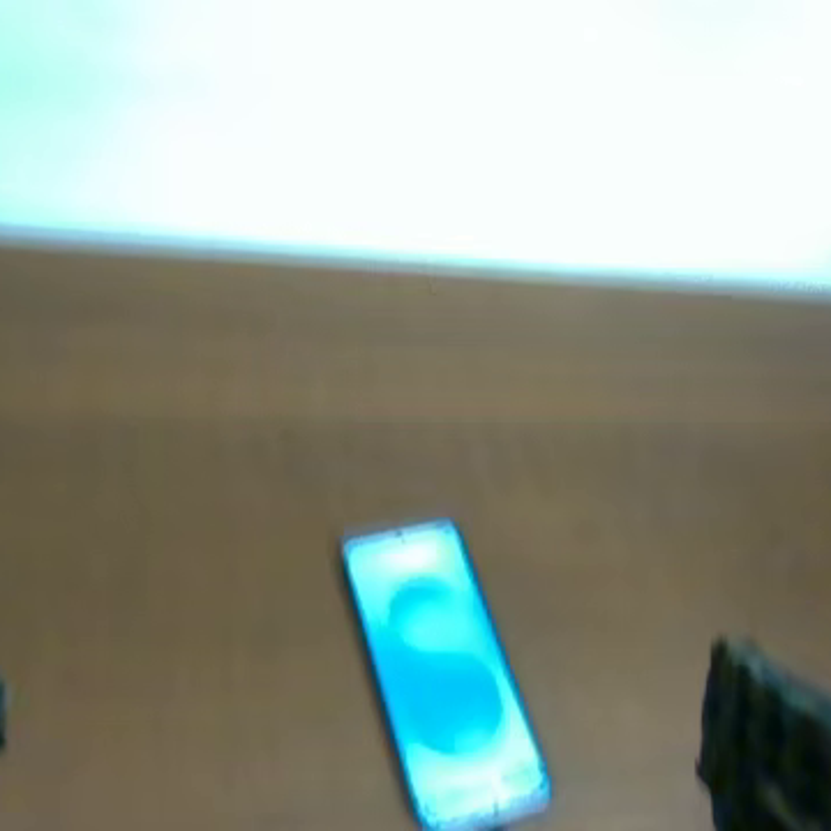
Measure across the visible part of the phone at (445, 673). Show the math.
Real span ~ 7.2 cm
Opposite edges: (381, 695), (501, 655)
Span in the image = sqrt((501 - 381)**2 + (695 - 655)**2) = 126 px
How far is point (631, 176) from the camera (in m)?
0.544
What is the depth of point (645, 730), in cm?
42.4
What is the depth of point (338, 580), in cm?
43.2
